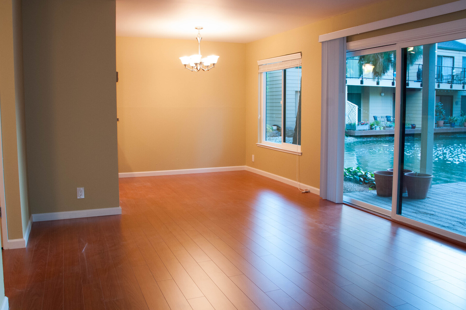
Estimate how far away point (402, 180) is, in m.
4.082
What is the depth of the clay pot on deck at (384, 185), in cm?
442.2
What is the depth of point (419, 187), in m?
3.947
